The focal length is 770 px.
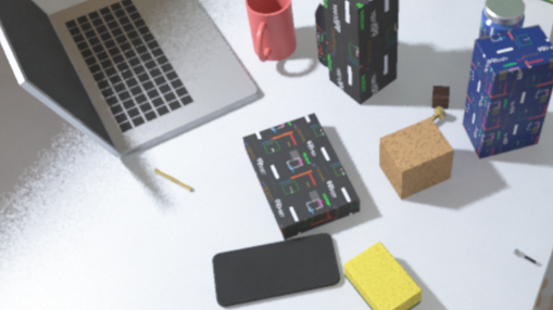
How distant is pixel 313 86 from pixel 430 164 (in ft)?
0.836

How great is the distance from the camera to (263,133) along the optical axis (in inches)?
42.51

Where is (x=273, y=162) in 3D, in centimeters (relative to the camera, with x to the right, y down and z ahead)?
(-0.4, 1.0, 104.9)

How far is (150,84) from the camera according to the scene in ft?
3.871

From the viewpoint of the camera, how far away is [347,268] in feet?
3.088

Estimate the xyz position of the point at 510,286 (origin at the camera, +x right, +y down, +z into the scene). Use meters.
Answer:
(0.289, 0.164, 0.935)

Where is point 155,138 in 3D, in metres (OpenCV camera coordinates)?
(-0.170, -0.024, 1.119)

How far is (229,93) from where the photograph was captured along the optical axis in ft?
3.787

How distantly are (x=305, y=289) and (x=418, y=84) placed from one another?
376 millimetres

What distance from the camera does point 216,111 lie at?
1.138 meters

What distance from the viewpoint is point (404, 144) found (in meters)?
0.998

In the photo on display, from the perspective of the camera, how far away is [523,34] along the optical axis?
3.108 feet

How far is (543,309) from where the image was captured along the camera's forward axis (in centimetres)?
182.3

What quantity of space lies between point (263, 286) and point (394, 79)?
0.388 m

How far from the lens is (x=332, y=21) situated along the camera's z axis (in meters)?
1.049
